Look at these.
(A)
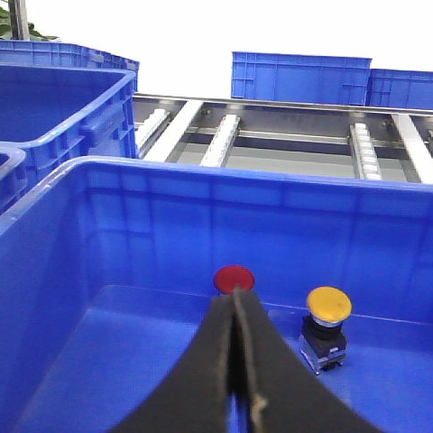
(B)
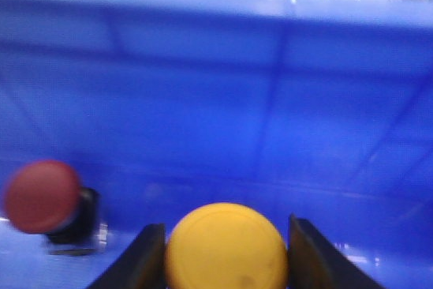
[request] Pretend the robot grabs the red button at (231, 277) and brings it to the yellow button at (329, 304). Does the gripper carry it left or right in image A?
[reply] right
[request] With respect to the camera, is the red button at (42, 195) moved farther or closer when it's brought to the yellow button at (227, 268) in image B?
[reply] closer
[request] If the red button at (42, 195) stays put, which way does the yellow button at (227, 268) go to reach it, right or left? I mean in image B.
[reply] left
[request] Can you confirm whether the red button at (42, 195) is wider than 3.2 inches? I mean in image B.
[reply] no
